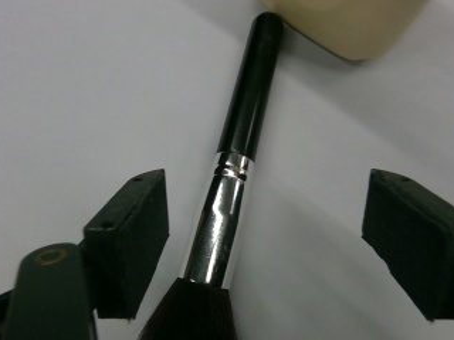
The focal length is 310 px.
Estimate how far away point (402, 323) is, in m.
0.119
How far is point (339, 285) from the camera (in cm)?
12.3
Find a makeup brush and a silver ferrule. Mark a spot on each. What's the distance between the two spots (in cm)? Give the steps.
Makeup brush: pixel (192, 315), depth ~ 10.2 cm
Silver ferrule: pixel (212, 254), depth ~ 11.1 cm
Gap in the image plane ~ 1.9 cm
Depth gap = 11.1 - 10.2 = 0.9 cm
Total distance = sqrt(gap in the image plane**2 + depth gap**2) = sqrt(1.9**2 + 0.9**2) = 2.1 cm
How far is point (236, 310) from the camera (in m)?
0.120
